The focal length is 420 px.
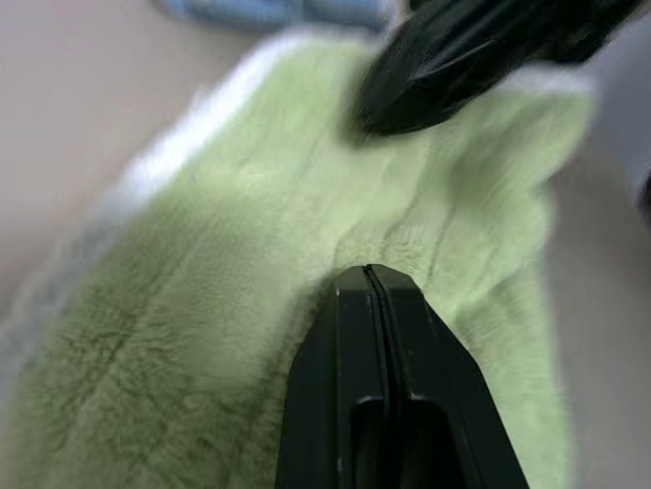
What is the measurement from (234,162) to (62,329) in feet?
0.186

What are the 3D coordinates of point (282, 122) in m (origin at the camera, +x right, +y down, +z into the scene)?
(-0.013, -0.036, 0.122)

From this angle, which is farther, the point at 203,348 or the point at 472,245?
the point at 472,245

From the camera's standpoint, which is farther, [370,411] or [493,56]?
[493,56]

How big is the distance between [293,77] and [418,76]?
40 mm

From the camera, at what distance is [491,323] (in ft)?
0.335

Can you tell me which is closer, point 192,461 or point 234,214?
point 192,461

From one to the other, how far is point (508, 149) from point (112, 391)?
0.409 feet

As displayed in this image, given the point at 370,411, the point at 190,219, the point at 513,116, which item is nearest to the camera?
the point at 370,411

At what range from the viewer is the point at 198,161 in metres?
0.107

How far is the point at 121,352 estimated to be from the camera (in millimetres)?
72

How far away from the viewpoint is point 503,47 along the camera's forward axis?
11.7 cm

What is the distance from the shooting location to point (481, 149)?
0.136m

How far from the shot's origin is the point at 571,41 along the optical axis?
4.97 inches

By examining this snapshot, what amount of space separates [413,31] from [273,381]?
105 millimetres

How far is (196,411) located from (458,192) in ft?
0.321

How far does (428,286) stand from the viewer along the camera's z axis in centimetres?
10.5

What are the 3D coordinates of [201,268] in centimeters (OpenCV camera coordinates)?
(-2.6, 0.5, 8.7)

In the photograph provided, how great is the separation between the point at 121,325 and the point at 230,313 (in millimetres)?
20

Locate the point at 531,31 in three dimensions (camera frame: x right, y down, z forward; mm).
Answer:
(59, -61, 118)

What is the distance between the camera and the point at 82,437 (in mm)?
64

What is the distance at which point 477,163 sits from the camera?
13.2 centimetres

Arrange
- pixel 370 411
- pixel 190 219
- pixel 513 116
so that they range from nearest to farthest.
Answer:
pixel 370 411, pixel 190 219, pixel 513 116
